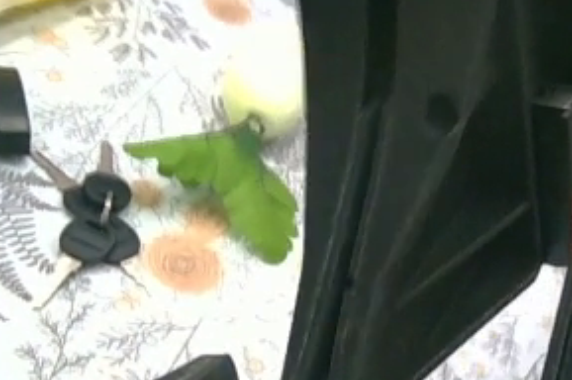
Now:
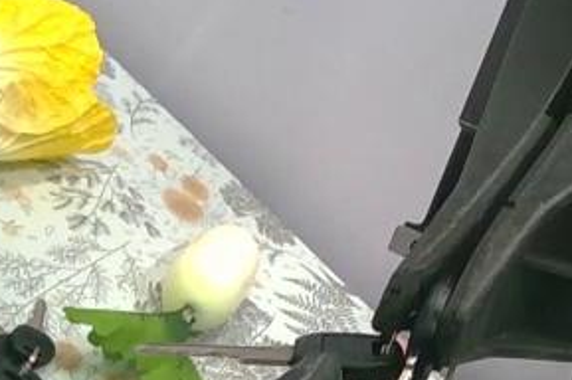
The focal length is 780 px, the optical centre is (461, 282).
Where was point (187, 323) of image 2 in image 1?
[256, 134]
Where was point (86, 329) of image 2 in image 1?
[154, 163]
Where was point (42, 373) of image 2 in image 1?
[125, 215]
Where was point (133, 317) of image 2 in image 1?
[198, 141]
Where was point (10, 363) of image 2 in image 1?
[91, 212]
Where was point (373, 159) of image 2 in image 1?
out of view
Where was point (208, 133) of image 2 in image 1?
out of view
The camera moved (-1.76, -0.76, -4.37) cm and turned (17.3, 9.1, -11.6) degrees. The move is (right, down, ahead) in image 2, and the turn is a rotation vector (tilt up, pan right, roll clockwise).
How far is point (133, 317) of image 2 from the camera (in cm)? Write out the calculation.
In image 1: (198, 141)
Lens distortion: small
Without the rotation = (198, 141) rotated by (-17.3, -9.1, 11.6) degrees = (70, 310)
Disparity in x = 70 - 133 = -63 px
Pixels from centre = 70 - 461 = -391 px
Depth = (focal length · move right - pixels from centre · move ahead) / disparity = (780 · (-1.76) - (-391) · (-4.37)) / (-63) = (-1372.8 - 1708.67) / (-63) = -3081.47 / (-63) = 48.9 cm
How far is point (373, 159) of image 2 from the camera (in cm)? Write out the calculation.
In image 1: out of view, so can't triangulate
Estimated depth ≈ 79.6 cm
